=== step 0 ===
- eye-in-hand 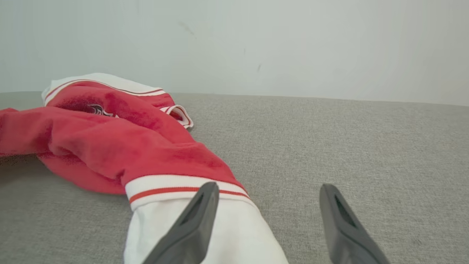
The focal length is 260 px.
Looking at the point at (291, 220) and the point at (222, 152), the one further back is the point at (222, 152).
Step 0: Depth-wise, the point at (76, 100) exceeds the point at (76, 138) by 0.065 meters.
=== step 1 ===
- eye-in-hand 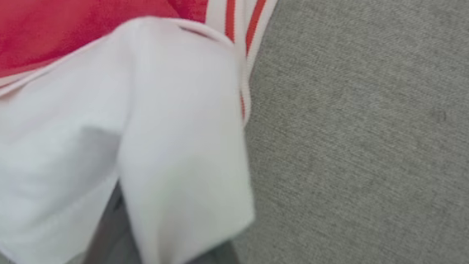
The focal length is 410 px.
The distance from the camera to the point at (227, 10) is 0.148 meters.
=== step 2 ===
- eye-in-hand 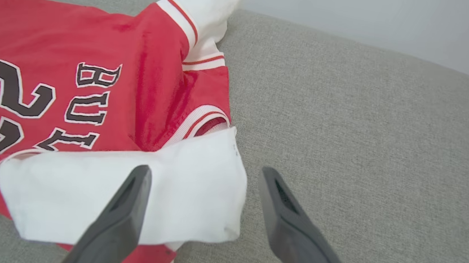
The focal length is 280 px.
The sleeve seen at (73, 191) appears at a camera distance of 0.129 meters.
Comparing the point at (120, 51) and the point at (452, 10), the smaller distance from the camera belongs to the point at (120, 51).
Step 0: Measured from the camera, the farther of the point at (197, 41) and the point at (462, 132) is the point at (197, 41).
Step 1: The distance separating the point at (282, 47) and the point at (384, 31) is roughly 0.041 meters.
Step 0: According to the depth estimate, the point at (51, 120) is 0.237 meters from the camera.
